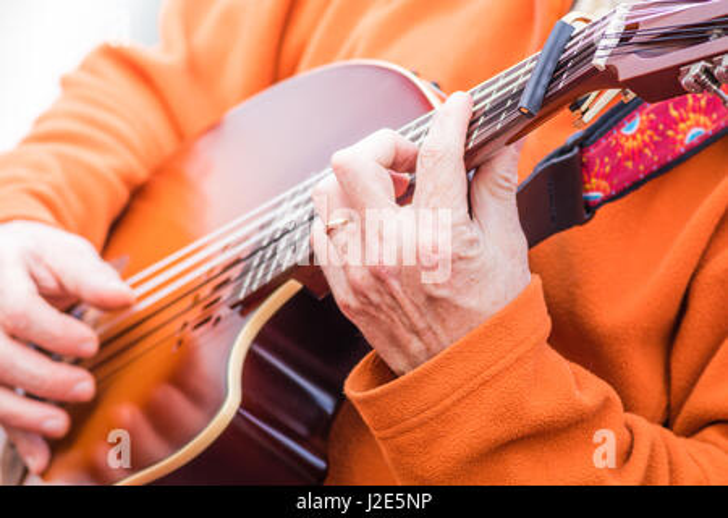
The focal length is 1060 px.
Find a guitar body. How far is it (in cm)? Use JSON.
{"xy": [238, 350], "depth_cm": 58.3}
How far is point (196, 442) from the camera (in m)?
0.570
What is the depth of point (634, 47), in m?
0.445
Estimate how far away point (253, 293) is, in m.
0.585
